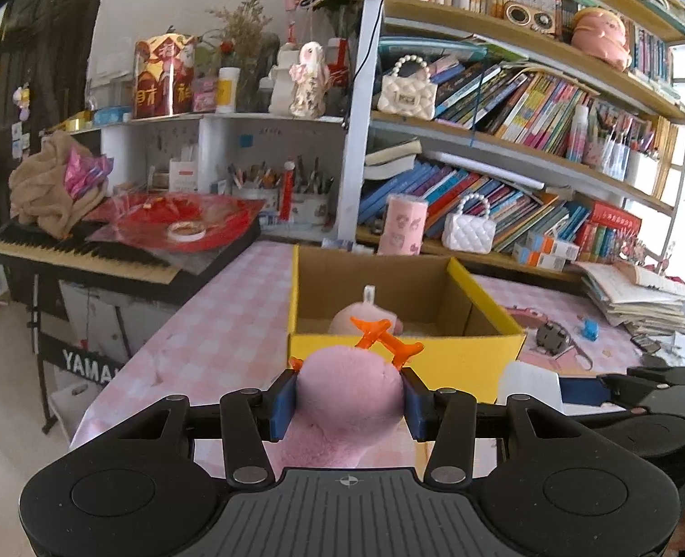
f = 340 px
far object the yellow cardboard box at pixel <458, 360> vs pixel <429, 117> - Pixel <429, 117>
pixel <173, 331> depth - 0.449 meters
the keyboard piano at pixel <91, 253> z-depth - 0.614 meters
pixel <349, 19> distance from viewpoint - 0.704 meters
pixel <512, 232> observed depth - 0.810 meters
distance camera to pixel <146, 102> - 0.707 meters
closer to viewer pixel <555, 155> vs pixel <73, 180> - Pixel <555, 155>
